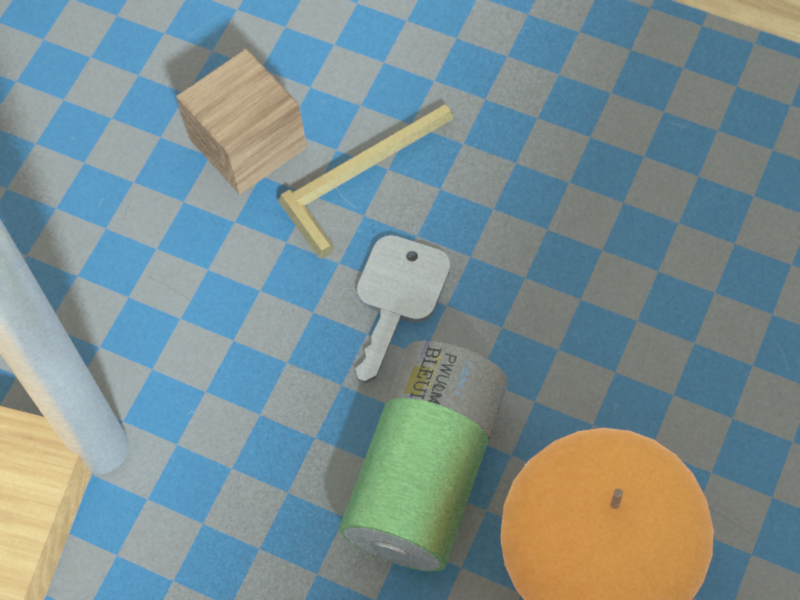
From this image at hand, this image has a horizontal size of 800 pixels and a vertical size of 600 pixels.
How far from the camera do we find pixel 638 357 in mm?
479

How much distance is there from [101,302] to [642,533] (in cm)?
19.8

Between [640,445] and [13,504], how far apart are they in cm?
18.5

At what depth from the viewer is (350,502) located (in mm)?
438

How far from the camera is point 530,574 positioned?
41.0 cm

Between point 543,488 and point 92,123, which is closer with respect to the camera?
point 543,488

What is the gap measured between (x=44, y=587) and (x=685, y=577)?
189mm

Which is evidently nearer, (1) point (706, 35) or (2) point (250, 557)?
(2) point (250, 557)

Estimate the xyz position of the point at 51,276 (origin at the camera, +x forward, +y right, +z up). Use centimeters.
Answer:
(49.9, -11.6, 0.8)

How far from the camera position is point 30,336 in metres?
0.38

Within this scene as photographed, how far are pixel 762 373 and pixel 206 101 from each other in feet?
0.65

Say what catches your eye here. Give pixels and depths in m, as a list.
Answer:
- battery (424, 456): 0.433 m
- key (398, 292): 0.488 m

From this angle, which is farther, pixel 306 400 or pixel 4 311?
pixel 306 400

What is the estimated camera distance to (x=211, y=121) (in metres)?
0.49

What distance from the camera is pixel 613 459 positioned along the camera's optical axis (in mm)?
409

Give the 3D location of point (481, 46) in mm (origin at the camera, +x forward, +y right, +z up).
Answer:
(532, 29, 90)

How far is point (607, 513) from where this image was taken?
15.77 inches

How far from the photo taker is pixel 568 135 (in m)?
0.52
